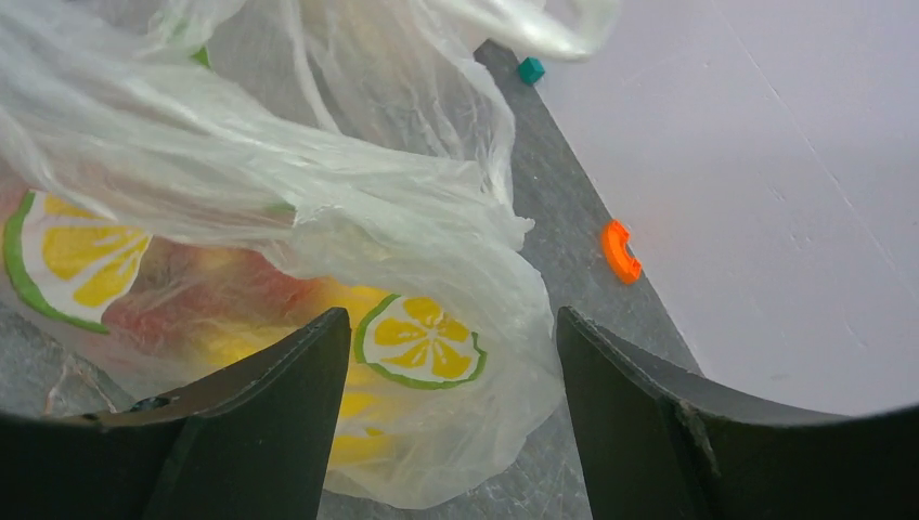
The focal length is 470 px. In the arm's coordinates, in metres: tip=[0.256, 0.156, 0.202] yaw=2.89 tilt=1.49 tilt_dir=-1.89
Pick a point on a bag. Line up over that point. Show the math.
Bag: pixel (244, 190)
Spot straight below the gripper: (453, 315)
Error right in the image ≈ -0.069 m
Error up in the image ≈ 0.015 m
Image right, in the arm's axes = (cos(yaw), sin(yaw)) = (cos(2.89), sin(2.89)) = (-0.969, 0.249)
Image up, in the arm's axes = (-sin(yaw), cos(yaw)) = (-0.249, -0.969)
Move = error right × image right + error up × image up = -0.069 × (-0.969, 0.249) + 0.015 × (-0.249, -0.969) = (0.063, -0.032) m
New position = tip + move = (0.256, 0.156) + (0.063, -0.032) = (0.319, 0.124) m
Distance to move = √(0.063² + (-0.032)²) = 0.071 m
Lined up already (within 0.02 m)? 0.071 ≥ 0.02, so no
